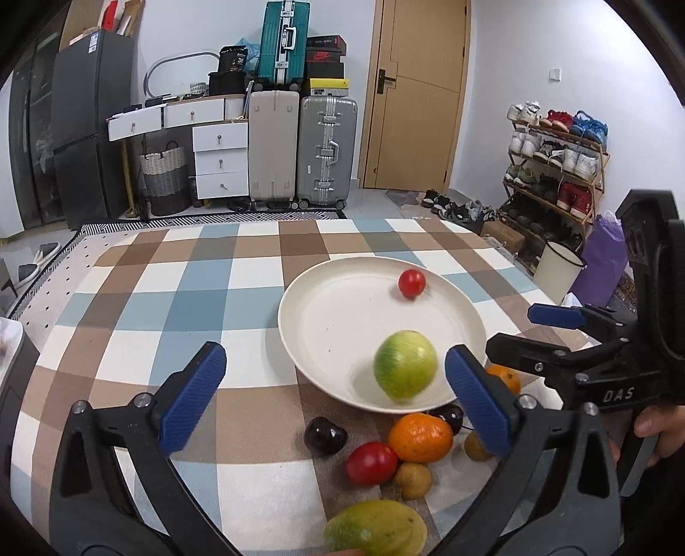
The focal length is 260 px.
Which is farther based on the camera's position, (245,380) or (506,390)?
(245,380)

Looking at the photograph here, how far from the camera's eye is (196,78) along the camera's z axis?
135.2 cm

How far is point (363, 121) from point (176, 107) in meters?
1.417

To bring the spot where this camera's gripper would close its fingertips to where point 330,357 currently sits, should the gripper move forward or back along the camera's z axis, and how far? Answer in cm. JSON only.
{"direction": "forward", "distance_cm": 8.7}

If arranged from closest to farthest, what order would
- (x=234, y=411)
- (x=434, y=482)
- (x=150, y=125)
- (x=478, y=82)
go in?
1. (x=434, y=482)
2. (x=234, y=411)
3. (x=150, y=125)
4. (x=478, y=82)

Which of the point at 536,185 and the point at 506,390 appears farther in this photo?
the point at 536,185

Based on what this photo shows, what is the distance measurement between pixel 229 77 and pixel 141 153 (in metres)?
0.925

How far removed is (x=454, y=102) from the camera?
188.4 centimetres

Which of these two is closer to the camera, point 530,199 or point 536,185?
point 536,185

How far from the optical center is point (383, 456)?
12.3 centimetres

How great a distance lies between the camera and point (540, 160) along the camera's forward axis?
109.4 cm

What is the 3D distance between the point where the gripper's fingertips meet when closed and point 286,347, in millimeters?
79

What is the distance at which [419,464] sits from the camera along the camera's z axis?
123 mm

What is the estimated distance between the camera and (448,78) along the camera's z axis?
174.7 cm

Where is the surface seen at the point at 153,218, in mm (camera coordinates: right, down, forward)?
(-1265, -346, 1493)

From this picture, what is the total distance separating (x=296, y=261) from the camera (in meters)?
0.351

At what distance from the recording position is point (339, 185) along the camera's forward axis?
5.412 feet

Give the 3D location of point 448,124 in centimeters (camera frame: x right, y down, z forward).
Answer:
(104.0, -133.0, 200.5)

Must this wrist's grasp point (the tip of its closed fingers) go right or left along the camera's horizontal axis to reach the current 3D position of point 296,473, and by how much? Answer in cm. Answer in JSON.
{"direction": "left", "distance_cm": 2.6}

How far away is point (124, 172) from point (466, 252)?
2063 mm

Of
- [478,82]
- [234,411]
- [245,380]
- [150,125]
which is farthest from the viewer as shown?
[478,82]

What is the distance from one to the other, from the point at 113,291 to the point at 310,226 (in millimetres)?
329

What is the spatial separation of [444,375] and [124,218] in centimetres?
214.7

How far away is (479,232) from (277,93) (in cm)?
157.4

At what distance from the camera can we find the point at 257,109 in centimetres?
132.0

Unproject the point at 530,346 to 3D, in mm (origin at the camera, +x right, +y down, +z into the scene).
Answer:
(109, 44, 112)

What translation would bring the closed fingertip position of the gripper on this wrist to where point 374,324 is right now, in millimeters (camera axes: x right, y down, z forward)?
(40, 21, 128)
